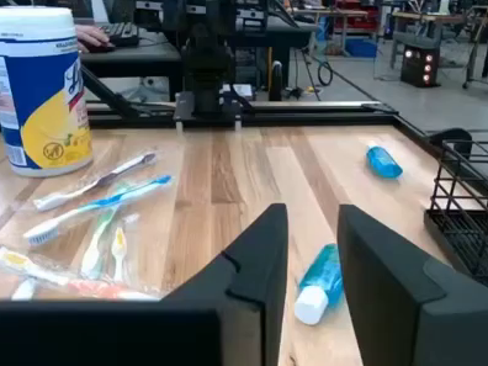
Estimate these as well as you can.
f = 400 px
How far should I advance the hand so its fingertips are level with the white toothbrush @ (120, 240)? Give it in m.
0.253
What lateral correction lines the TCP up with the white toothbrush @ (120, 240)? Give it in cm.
left by 17.0
